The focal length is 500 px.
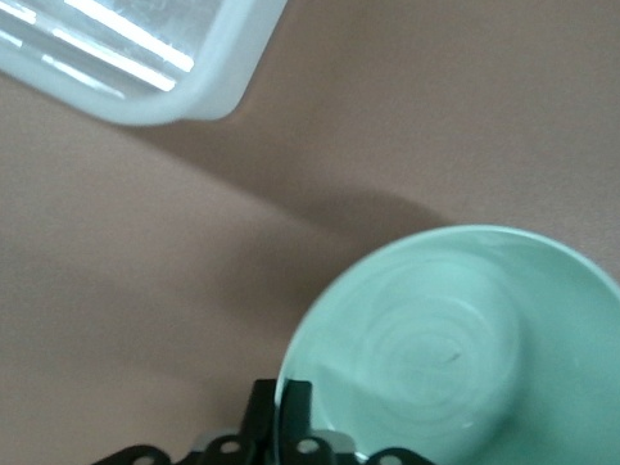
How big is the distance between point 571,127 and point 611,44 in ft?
0.108

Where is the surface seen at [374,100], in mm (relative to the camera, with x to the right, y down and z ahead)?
(23, -47, 180)

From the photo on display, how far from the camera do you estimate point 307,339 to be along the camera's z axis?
0.174 metres

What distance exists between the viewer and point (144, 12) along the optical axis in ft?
0.562

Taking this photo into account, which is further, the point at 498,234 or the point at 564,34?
the point at 564,34

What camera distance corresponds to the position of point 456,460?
19.0 cm

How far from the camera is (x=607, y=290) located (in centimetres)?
15.9

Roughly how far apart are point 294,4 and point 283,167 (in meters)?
0.057

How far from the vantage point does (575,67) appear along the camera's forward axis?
7.17 inches

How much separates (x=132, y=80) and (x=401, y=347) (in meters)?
0.137

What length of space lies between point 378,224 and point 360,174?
0.020 m

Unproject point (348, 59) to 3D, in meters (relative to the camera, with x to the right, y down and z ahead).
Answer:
(0.014, -0.061, 0.177)

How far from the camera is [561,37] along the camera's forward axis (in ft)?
0.592

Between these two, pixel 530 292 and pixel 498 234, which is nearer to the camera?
pixel 498 234

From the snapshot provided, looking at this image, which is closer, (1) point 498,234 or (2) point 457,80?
(1) point 498,234

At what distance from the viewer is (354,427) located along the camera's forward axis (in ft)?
0.619

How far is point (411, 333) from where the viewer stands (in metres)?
0.187
